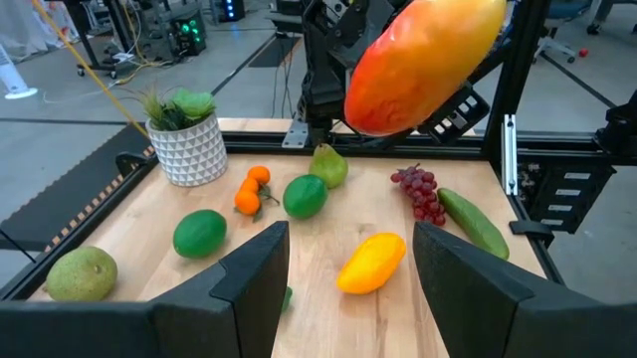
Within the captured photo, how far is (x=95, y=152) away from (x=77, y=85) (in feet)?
6.672

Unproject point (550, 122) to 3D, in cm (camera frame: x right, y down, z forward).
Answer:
(186.2, -48.1, 258.4)

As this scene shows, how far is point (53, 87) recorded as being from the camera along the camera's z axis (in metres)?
3.828

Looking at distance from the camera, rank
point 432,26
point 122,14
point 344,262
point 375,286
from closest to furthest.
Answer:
1. point 432,26
2. point 375,286
3. point 344,262
4. point 122,14

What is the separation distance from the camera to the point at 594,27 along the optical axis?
13.878 feet

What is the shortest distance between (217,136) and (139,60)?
4448 mm

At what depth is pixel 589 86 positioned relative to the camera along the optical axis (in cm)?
311.9

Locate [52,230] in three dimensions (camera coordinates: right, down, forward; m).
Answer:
(-1.508, 0.270, 1.789)

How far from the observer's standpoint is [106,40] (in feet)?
14.452

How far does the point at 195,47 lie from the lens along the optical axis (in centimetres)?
447.0

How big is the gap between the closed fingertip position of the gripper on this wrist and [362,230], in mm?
426

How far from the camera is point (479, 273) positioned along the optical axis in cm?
6.8

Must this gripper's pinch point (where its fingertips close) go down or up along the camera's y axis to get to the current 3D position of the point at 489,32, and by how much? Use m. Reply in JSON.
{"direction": "up", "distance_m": 0.098}

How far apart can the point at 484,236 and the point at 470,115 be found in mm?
237

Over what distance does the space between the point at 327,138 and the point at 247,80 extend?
3.239 m

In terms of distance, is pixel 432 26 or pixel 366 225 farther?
pixel 366 225

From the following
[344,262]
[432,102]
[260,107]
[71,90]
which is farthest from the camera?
[71,90]

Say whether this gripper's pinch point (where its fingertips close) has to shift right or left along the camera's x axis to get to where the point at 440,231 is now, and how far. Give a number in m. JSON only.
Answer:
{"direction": "right", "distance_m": 0.025}

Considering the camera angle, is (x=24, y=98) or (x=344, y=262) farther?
(x=24, y=98)

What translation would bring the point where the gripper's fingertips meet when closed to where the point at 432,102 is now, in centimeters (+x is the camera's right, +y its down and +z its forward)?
(5.6, -6.6, 8.2)

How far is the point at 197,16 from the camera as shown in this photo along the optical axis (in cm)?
455.8

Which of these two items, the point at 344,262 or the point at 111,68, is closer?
the point at 344,262

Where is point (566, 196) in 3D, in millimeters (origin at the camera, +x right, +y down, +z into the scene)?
(518, 30, 672)

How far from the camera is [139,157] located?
0.685m

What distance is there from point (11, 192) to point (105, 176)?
618mm

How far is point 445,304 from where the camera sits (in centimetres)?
8.3

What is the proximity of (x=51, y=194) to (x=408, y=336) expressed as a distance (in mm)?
2508
